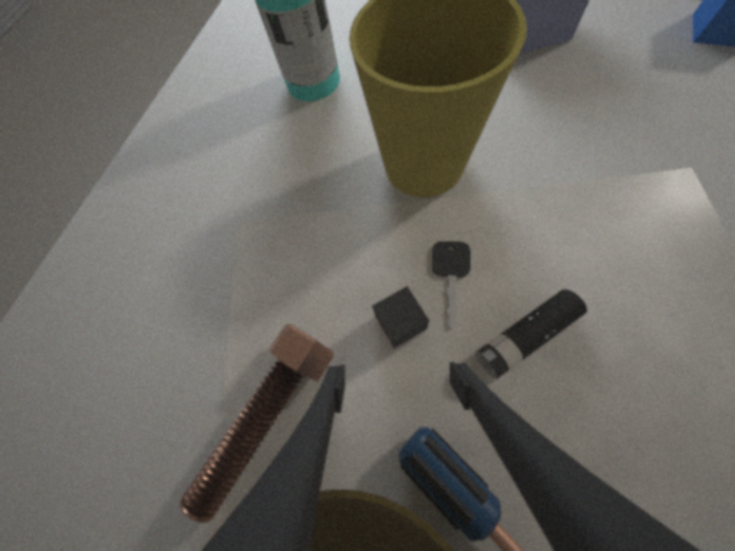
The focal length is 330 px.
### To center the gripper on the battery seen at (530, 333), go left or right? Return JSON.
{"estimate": "right"}

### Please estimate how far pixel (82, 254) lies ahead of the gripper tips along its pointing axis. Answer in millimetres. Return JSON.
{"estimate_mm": 129}

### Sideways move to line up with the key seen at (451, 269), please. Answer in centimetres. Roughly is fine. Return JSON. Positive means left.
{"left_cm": -4}

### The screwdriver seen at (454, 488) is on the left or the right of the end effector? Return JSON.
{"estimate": "right"}

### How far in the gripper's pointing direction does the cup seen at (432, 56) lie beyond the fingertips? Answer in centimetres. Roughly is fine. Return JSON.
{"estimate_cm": 10}

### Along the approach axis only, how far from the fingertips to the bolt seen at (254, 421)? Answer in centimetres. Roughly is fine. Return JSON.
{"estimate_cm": 4}

